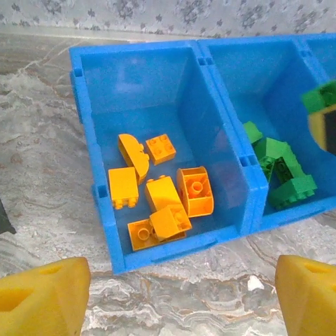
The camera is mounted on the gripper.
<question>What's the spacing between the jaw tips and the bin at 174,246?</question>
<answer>0.201 meters</answer>
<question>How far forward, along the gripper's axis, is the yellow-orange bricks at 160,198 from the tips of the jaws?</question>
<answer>0.210 meters</answer>
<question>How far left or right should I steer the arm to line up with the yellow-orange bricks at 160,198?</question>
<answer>Left: 0.024 meters</answer>
